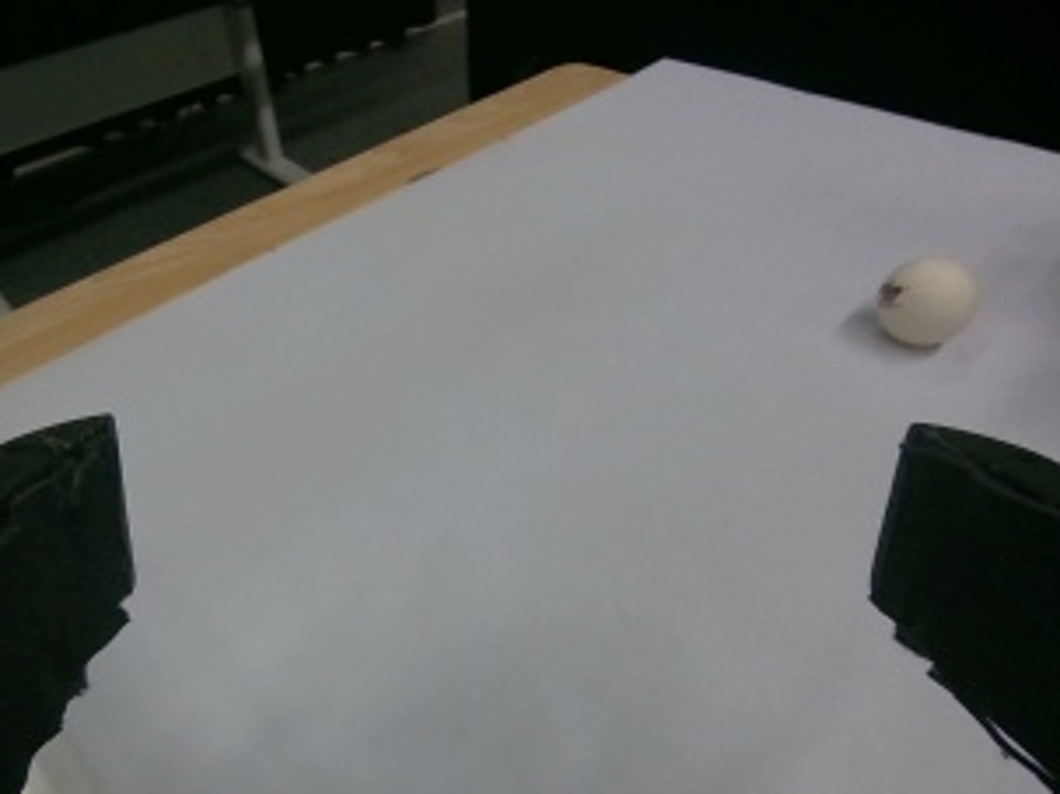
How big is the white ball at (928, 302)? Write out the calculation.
Physical span ~ 3.8 cm
Endpoints: (928, 260), (928, 344)
Span in pixels = 344 - 260 = 84 px
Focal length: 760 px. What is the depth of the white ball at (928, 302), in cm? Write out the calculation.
Distance = focal length * physical span / span in pixels = 760 * 3.8 / 84 = 34.4 cm
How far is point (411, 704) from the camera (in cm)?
24.5
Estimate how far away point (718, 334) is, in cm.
37.2
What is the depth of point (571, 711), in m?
0.24
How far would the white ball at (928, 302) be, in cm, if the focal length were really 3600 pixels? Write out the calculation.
Distance = focal length * physical span / span in pixels = 3600 * 3.8 / 84 = 162.9 cm
